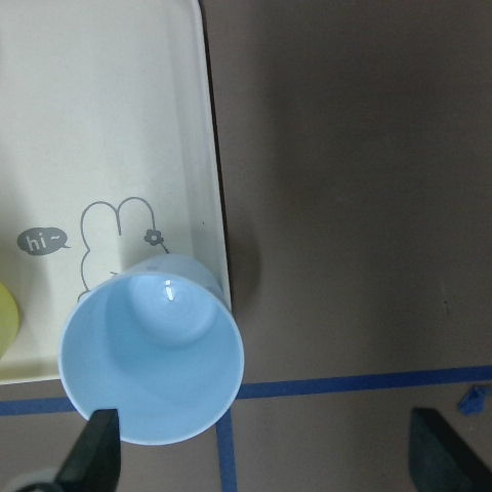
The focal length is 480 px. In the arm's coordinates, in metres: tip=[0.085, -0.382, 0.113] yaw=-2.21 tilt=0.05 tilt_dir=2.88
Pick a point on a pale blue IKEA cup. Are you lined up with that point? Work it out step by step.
Pale blue IKEA cup: at (153, 347)
Where the gripper would land: (250, 310)
Offset right in the picture ≈ -0.056 m
Offset up in the picture ≈ -0.015 m
Picture right, in the arm's axes = (cos(yaw), sin(yaw)) = (cos(-2.21), sin(-2.21)) = (-0.597, -0.803)
Picture up, in the arm's axes = (-sin(yaw), cos(yaw)) = (0.803, -0.597)
Move = offset right × picture right + offset up × picture up = -0.056 × (-0.597, -0.803) + (-0.015) × (0.803, -0.597) = (0.021, 0.054) m
New position = tip + move = (0.085, -0.382) + (0.021, 0.054) = (0.106, -0.328) m
Length of the move = √(0.021² + 0.054²) = 0.058 m
Lined up (within 0.02 m)? 0.058 ≥ 0.02, so no
